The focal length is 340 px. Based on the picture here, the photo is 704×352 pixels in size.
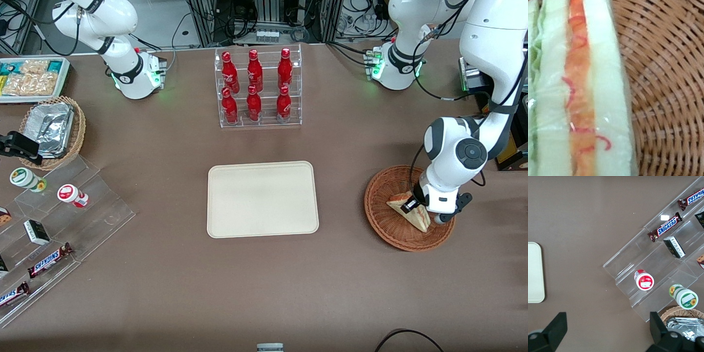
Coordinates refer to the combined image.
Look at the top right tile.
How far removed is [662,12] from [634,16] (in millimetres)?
16

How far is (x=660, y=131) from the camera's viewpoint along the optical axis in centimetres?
20.5

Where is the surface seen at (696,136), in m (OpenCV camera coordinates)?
(0.048, 0.029, 0.208)

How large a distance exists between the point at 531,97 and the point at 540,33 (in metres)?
0.03

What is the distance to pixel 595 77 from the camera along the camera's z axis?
13.1 centimetres

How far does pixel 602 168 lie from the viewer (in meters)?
0.12

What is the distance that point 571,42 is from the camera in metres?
0.14

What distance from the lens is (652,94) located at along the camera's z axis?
20.1 centimetres

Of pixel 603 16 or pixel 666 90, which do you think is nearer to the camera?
pixel 603 16

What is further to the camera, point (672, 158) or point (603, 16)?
point (672, 158)

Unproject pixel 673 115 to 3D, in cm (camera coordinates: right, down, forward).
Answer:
(3.4, 1.6, 20.6)

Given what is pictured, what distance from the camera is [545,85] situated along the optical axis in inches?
5.12

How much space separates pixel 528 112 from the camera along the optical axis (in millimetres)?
128

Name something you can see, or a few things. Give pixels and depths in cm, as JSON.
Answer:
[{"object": "sandwich", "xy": [567, 120], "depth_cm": 12.5}]

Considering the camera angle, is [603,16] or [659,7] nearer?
[603,16]

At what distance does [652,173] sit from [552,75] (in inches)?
4.27

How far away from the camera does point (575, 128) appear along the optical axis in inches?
4.86
